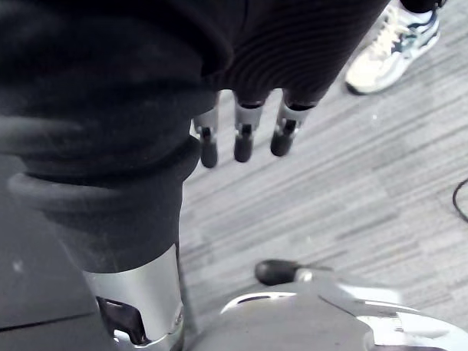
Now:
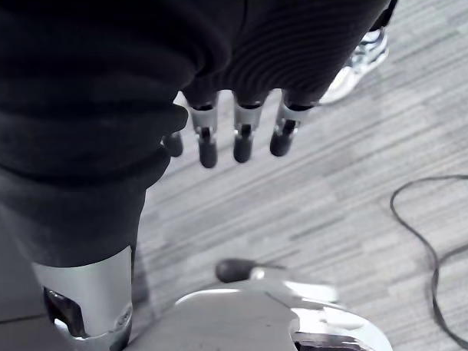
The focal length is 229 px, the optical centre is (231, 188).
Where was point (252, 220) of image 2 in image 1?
[293, 218]
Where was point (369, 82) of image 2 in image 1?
[420, 67]
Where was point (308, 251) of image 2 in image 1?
[358, 252]
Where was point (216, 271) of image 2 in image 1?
[256, 273]
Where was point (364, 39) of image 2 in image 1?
[416, 20]
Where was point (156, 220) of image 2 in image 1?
[191, 219]
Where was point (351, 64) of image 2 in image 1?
[400, 49]
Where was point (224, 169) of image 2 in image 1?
[261, 166]
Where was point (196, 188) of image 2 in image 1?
[232, 186]
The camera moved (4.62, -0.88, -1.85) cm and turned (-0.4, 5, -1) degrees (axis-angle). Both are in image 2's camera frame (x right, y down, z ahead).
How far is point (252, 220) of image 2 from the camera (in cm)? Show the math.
Same point in image 1: (293, 218)
Lens distortion: small
Without the rotation = (293, 218) rotated by (0.4, -5, 1) degrees = (271, 217)
Shift in x = 271 − 252 = 19 px
Pixels from centre = 271 − 231 = 40 px
Depth = (focal length × move right − pixels from centre × move ahead) ÷ shift = (229 × 4.62 − 40 × (-1.85)) ÷ 19 = (1057.98 − (-74)) ÷ 19 = 1131.98 ÷ 19 = 59.6 cm
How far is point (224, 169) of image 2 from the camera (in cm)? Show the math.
Same point in image 1: (261, 166)
Lens distortion: small
Without the rotation = (261, 166) rotated by (0.4, -5, 1) degrees = (241, 165)
Shift in x = 241 − 224 = 17 px
Pixels from centre = 241 − 231 = 10 px
Depth = (focal length × move right − pixels from centre × move ahead) ÷ shift = (229 × 4.62 − 10 × (-1.85)) ÷ 17 = (1057.98 − (-18.5)) ÷ 17 = 1076.48 ÷ 17 = 63.3 cm
